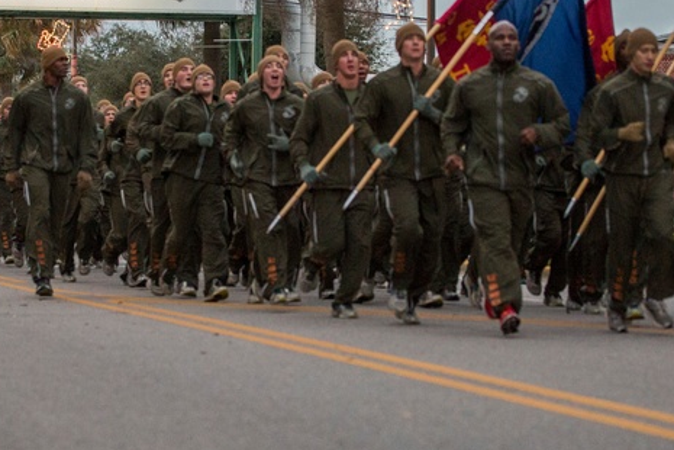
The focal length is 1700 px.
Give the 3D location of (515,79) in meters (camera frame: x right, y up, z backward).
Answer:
(1.17, 0.96, -11.17)

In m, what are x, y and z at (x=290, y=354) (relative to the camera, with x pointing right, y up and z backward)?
(-0.26, -0.72, -9.49)

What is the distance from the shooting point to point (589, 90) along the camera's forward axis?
42.6 feet

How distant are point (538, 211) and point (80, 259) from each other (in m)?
7.85

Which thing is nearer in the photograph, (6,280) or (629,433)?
(629,433)

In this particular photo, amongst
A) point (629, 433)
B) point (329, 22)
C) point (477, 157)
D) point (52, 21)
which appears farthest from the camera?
point (52, 21)

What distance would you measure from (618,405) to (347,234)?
5.44 m

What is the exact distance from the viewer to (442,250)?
45.8 ft

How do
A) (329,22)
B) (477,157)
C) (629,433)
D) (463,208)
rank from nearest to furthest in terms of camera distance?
(629,433)
(477,157)
(463,208)
(329,22)

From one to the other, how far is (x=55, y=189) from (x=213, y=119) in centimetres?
150

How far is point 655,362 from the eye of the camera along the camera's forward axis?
904cm

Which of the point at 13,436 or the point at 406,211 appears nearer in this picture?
the point at 13,436

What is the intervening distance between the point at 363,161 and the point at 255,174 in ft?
4.40

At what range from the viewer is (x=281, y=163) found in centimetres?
1403

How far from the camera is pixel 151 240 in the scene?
15.9 m

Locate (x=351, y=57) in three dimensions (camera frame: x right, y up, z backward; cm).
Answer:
(11, 127, -1284)

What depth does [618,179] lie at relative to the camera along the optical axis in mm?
11215

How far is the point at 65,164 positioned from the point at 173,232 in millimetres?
1136

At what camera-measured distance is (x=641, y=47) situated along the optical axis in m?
11.2

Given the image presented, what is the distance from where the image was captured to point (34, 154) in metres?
14.3

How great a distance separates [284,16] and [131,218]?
23929 mm

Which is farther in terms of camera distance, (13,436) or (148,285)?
(148,285)

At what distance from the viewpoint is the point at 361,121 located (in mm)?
12100
